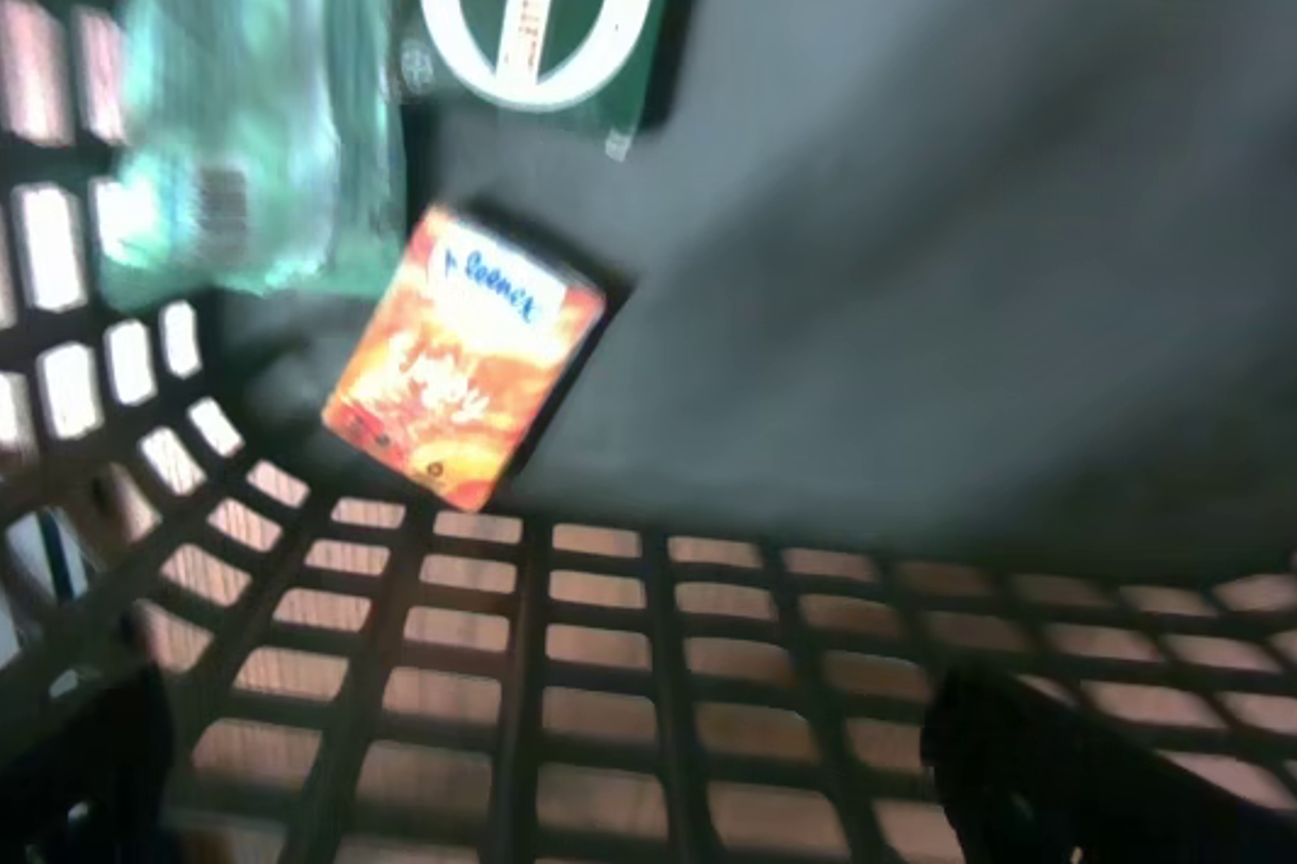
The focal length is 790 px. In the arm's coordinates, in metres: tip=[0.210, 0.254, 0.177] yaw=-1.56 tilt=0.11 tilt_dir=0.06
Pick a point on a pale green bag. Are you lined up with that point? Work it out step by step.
Pale green bag: at (246, 156)
Spot straight below the gripper: (540, 387)
Offset right in the image ≈ -0.069 m
Offset up in the image ≈ 0.060 m
Image right, in the arm's axes = (cos(yaw), sin(yaw)) = (cos(-1.56), sin(-1.56)) = (0.011, -1.000)
Image up, in the arm's axes = (-sin(yaw), cos(yaw)) = (1.000, 0.011)
Move = offset right × image right + offset up × image up = -0.069 × (0.011, -1.000) + 0.060 × (1.000, 0.011) = (0.059, 0.070) m
New position = tip + move = (0.210, 0.254) + (0.059, 0.070) = (0.269, 0.324) m
Length of the move = √(0.059² + 0.070²) = 0.092 m
Lined up (within 0.02 m)? 0.092 ≥ 0.02, so no
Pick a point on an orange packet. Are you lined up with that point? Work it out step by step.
Orange packet: at (465, 356)
Spot straight below the gripper: (540, 387)
Offset right in the image ≈ -0.020 m
Offset up in the image ≈ 0.008 m
Image right, in the arm's axes = (cos(yaw), sin(yaw)) = (cos(-1.56), sin(-1.56)) = (0.011, -1.000)
Image up, in the arm's axes = (-sin(yaw), cos(yaw)) = (1.000, 0.011)
Move = offset right × image right + offset up × image up = -0.020 × (0.011, -1.000) + 0.008 × (1.000, 0.011) = (0.008, 0.020) m
New position = tip + move = (0.210, 0.254) + (0.008, 0.020) = (0.218, 0.274) m
Length of the move = √(0.008² + 0.020²) = 0.022 m
Lined up (within 0.02 m)? 0.022 ≥ 0.02, so no
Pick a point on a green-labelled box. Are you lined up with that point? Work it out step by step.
Green-labelled box: at (543, 37)
Spot straight below the gripper: (540, 387)
Offset right in the image ≈ 0.000 m
Offset up in the image ≈ 0.088 m
Image right, in the arm's axes = (cos(yaw), sin(yaw)) = (cos(-1.56), sin(-1.56)) = (0.011, -1.000)
Image up, in the arm's axes = (-sin(yaw), cos(yaw)) = (1.000, 0.011)
Move = offset right × image right + offset up × image up = 0.000 × (0.011, -1.000) + 0.088 × (1.000, 0.011) = (0.088, 0.001) m
New position = tip + move = (0.210, 0.254) + (0.088, 0.001) = (0.298, 0.255) m
Length of the move = √(0.088² + 0.001²) = 0.088 m
Lined up (within 0.02 m)? 0.088 ≥ 0.02, so no
